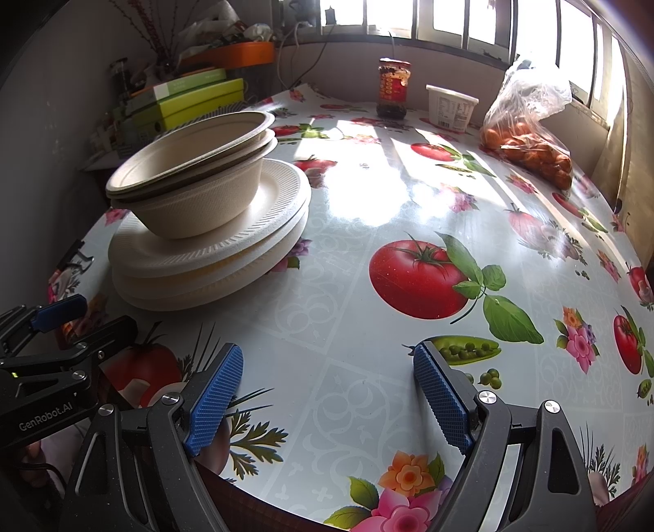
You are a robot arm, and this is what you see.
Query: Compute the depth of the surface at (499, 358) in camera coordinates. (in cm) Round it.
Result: 11 centimeters
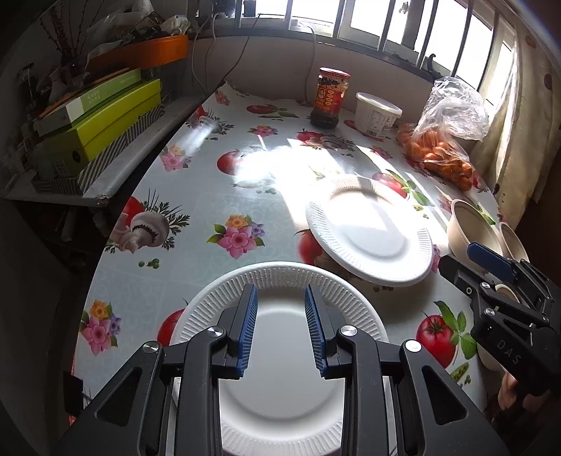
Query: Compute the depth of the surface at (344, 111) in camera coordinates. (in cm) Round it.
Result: 54 centimeters
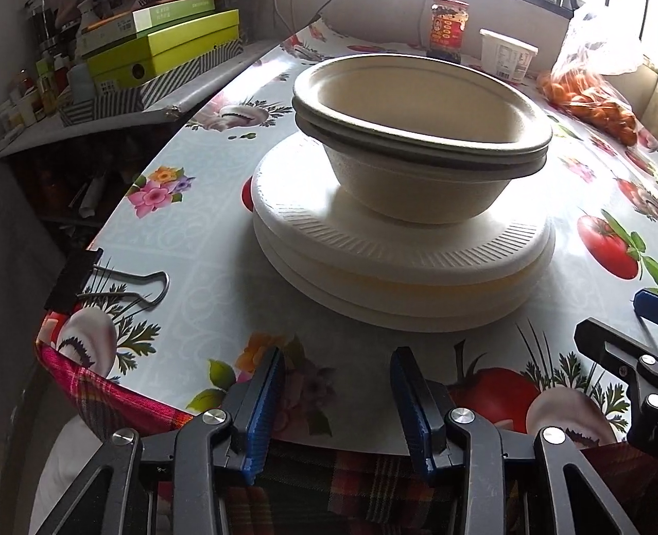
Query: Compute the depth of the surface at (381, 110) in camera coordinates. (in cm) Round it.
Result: 18 centimeters
